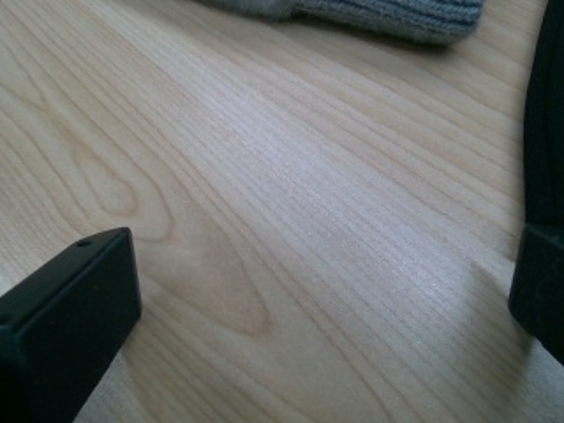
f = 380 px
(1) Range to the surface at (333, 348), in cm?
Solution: 9.2 cm
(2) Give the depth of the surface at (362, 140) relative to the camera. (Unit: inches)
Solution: 4.7 in
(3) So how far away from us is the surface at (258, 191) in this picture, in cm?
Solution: 11.2 cm
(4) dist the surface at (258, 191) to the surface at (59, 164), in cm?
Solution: 6.2 cm
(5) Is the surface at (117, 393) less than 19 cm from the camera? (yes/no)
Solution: yes
